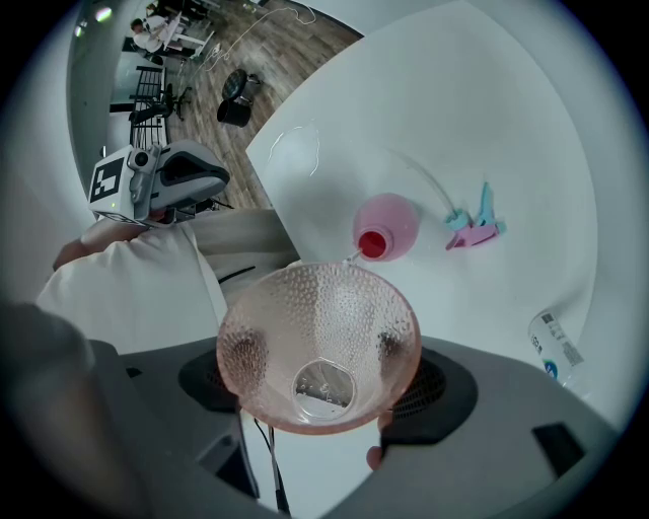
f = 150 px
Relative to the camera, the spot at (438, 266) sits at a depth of 21 cm.
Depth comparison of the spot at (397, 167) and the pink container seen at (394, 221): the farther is the spot at (397, 167).
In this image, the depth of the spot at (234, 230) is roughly 29 cm.
